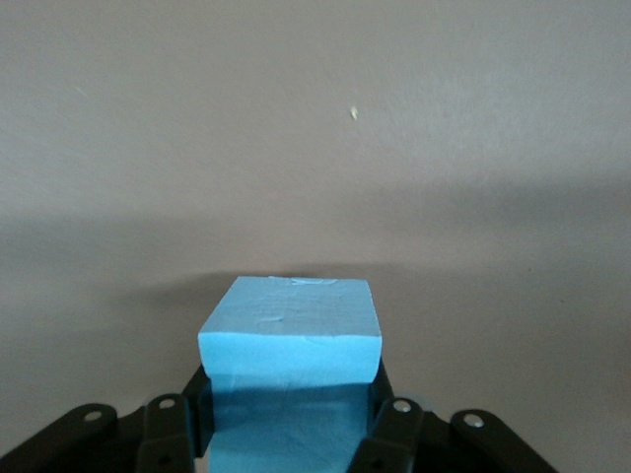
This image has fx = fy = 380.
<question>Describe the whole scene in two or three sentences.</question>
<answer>A light blue block sits between two black gripper fingers at the bottom of the view. Behind it is a plain greyish surface with soft shadows and a small pale speck.</answer>
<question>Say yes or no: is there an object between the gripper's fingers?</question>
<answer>Yes, there is.</answer>
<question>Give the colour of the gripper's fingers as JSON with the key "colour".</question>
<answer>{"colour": "black"}</answer>
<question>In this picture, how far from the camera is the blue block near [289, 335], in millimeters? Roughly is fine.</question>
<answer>126 mm</answer>
